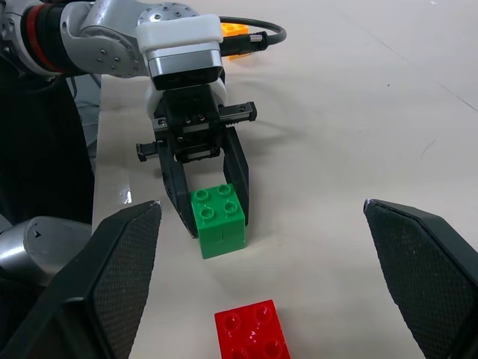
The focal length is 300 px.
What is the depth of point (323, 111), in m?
0.305
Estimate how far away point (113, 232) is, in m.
0.072
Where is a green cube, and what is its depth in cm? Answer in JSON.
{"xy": [217, 218], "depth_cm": 17.9}
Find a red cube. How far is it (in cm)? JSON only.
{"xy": [251, 333], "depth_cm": 13.5}
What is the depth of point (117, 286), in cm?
6.6
